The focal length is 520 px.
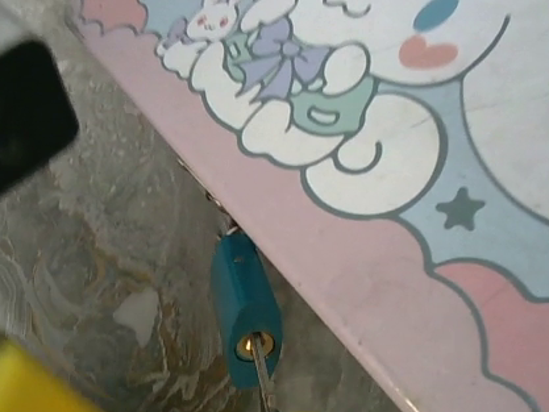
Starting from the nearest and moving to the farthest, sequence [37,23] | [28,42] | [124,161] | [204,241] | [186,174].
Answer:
1. [28,42]
2. [204,241]
3. [186,174]
4. [124,161]
5. [37,23]

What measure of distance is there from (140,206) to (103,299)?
4.0cm

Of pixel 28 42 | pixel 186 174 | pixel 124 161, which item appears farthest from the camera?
pixel 124 161

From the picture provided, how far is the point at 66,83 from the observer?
28.4cm

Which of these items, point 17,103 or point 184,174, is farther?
point 184,174

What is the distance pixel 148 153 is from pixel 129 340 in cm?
8.4

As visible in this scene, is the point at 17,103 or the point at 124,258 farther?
the point at 124,258

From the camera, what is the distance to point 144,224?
0.662 feet

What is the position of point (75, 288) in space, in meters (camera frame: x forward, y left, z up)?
(0.200, 0.078, -0.033)

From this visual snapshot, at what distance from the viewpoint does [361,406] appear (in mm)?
131

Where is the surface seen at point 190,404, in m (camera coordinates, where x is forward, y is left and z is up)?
(0.153, 0.026, -0.061)

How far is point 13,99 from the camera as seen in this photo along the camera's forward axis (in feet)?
0.427

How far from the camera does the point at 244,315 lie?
11.7 cm

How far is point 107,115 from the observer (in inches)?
9.90

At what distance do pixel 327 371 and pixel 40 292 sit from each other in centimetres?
13.1

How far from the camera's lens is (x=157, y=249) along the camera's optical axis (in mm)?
192

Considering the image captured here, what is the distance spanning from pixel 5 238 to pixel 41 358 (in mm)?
74

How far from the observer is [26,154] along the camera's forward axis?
14.4cm

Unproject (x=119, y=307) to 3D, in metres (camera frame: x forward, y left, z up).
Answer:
(0.185, 0.057, -0.037)

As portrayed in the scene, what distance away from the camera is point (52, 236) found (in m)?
0.224

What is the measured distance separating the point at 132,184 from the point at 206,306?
0.243 feet

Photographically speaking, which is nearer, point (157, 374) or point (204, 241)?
point (157, 374)

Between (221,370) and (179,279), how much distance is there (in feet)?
0.129
